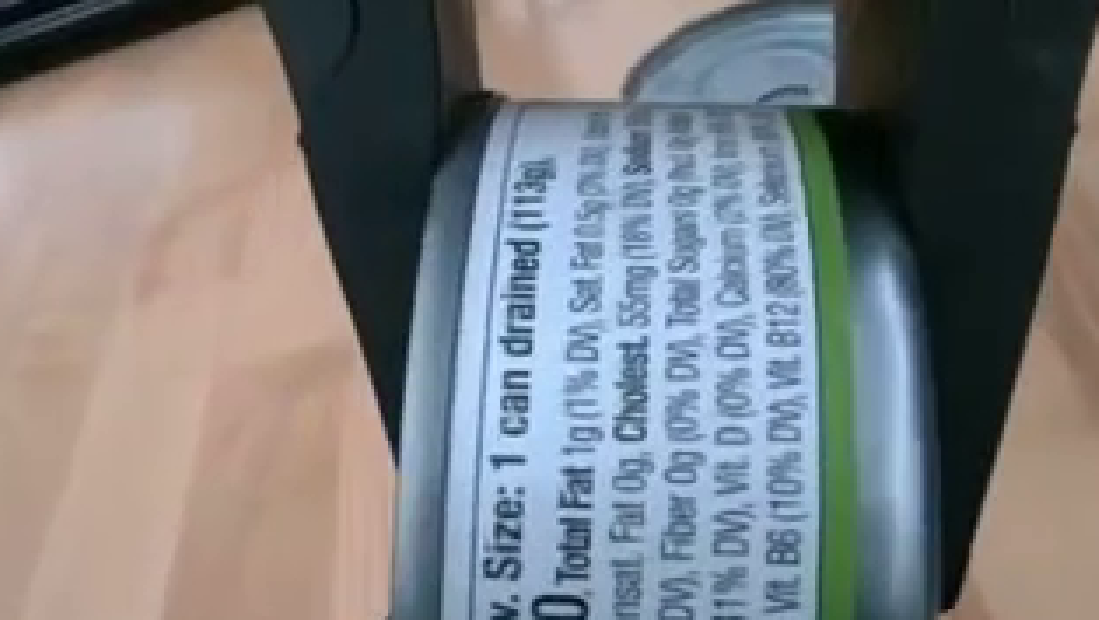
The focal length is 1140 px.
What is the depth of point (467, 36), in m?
0.097
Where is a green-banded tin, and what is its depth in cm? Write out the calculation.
Position in the image: (666, 576)
Opposite edges: (397, 565), (932, 565)
Size in the image = 932 - 397 = 535 px
True size: about 3.4 cm
Distance from the camera = focal length * true size / size in the image = 1140 * 3.4 / 535 = 7.2 cm
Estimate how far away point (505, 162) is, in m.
0.084
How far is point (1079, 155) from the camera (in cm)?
31.6
